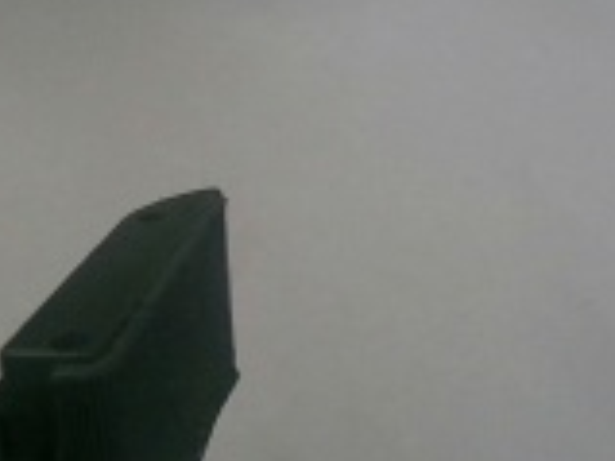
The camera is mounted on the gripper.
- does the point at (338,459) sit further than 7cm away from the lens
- Yes.
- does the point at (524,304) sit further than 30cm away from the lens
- No.
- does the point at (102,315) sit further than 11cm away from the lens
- No.
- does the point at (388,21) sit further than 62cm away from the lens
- No.
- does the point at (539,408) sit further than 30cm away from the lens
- No.
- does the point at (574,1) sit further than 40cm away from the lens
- No.
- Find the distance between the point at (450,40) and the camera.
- From the lens, the point at (450,40) is about 26.3cm away.
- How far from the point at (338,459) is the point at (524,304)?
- The distance from the point at (524,304) to the point at (338,459) is 5.8cm.
